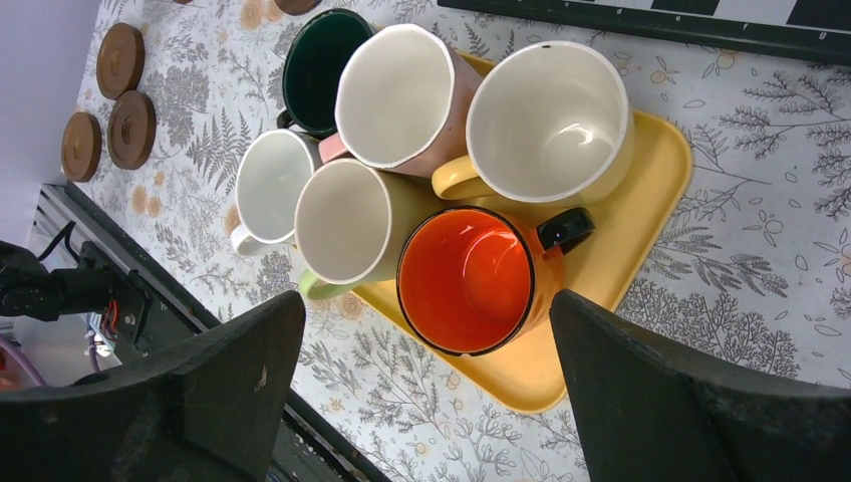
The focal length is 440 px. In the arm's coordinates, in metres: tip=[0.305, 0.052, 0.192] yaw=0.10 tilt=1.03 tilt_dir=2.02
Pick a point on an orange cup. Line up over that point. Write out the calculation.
Orange cup: pixel (480, 275)
Going straight down, the gripper lands at: (559, 284)
Offset right in the picture: about -0.055 m
Offset up in the picture: about 0.006 m
Picture right, in the arm's axes = (cos(yaw), sin(yaw)) = (cos(0.10), sin(0.10)) = (0.995, 0.100)
Picture up, in the arm's axes = (-sin(yaw), cos(yaw)) = (-0.100, 0.995)
Move = offset right * picture right + offset up * picture up = -0.055 * (0.995, 0.100) + 0.006 * (-0.100, 0.995) = (-0.055, 0.000) m
New position = tip + move = (0.305, 0.052) + (-0.055, 0.000) = (0.250, 0.052) m
Distance to move = sqrt((-0.055)^2 + 0.000^2) = 0.055 m
Lined up to begin with (within 0.02 m)? 0.055 >= 0.02, so no
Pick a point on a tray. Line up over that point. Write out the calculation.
Tray: pixel (630, 215)
Going straight down, the gripper lands at: (559, 284)
Offset right in the picture: about 0.048 m
Offset up in the picture: about 0.046 m
Picture right, in the arm's axes = (cos(yaw), sin(yaw)) = (cos(0.10), sin(0.10)) = (0.995, 0.100)
Picture up, in the arm's axes = (-sin(yaw), cos(yaw)) = (-0.100, 0.995)
Move = offset right * picture right + offset up * picture up = 0.048 * (0.995, 0.100) + 0.046 * (-0.100, 0.995) = (0.043, 0.051) m
New position = tip + move = (0.305, 0.052) + (0.043, 0.051) = (0.348, 0.103) m
Distance to move = sqrt(0.043^2 + 0.051^2) = 0.067 m
Lined up to begin with (within 0.02 m)? 0.067 >= 0.02, so no
